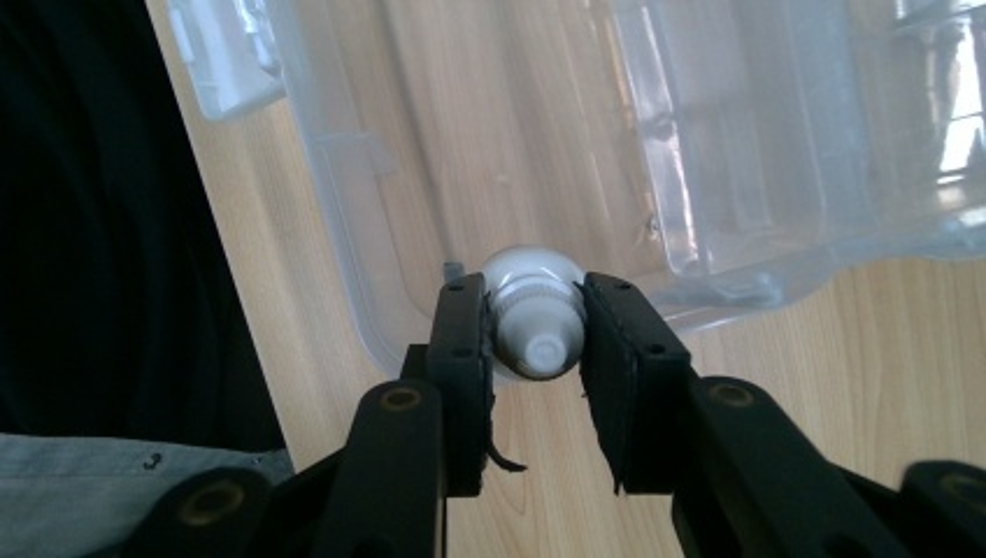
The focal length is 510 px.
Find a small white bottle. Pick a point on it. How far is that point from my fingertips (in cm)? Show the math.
Where the fingertips would meet: pixel (532, 308), depth ≈ 11.2 cm
Small white bottle: pixel (531, 273), depth ≈ 10.9 cm
Ahead = object depth − fingertip depth = 10.9 − 11.2 = -0.3 cm
Right of the fingertips ≈ 0.0 cm
Down from the fingertips ≈ -0.8 cm
Total distance = √(ahead² + right² + down²) = √((-0.3)² + 0.0² + (-0.8)²) = 0.9 cm
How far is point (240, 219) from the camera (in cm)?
27.2
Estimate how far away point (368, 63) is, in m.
0.268
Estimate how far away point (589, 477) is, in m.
0.299
